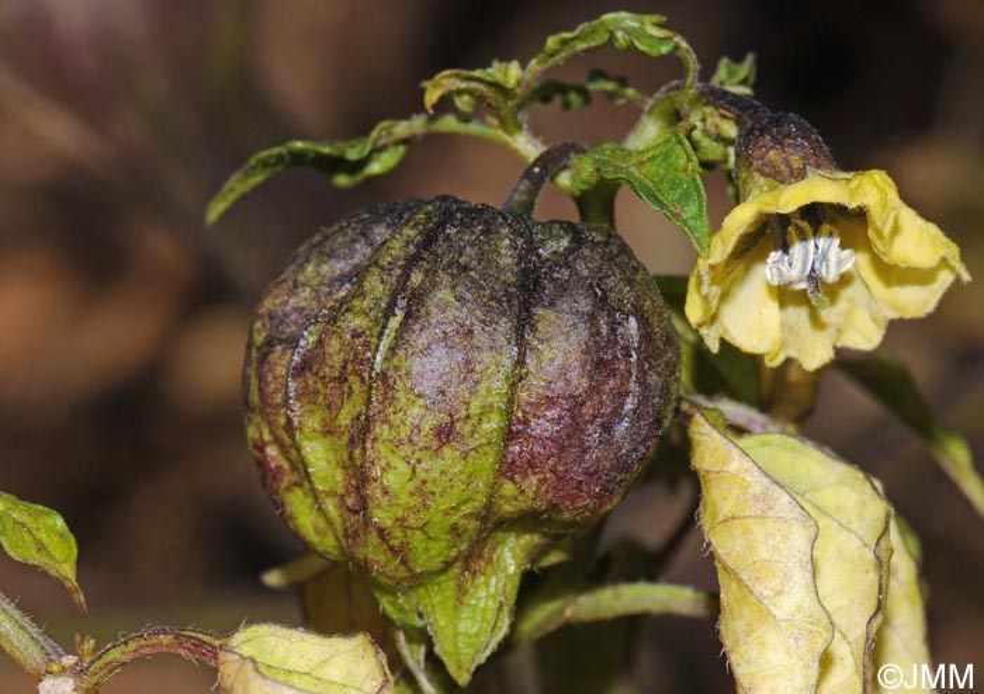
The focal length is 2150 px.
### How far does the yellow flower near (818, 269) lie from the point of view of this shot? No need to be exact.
13 cm

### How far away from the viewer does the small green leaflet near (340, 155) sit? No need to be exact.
14 cm

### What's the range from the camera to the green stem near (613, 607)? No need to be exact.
14 cm

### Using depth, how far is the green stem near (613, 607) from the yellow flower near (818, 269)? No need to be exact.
3 cm

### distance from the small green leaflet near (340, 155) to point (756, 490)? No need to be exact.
4 cm

